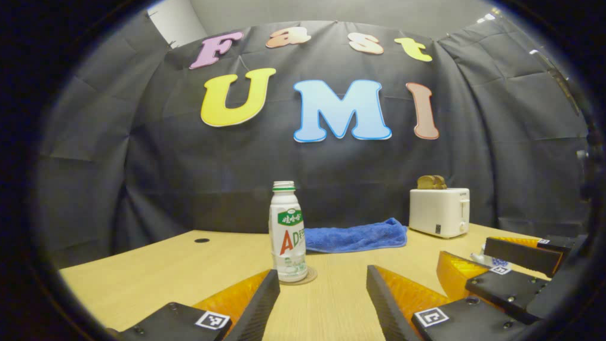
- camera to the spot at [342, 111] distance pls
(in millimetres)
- Approximately 717 millimetres.
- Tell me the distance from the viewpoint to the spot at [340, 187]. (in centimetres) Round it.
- Approximately 70 centimetres.
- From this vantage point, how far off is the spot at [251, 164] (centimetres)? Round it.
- Approximately 72 centimetres.
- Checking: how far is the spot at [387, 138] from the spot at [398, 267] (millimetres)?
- Approximately 558 millimetres.
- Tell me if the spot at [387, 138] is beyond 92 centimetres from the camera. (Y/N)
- N.
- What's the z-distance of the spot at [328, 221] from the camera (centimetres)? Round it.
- Approximately 70 centimetres.
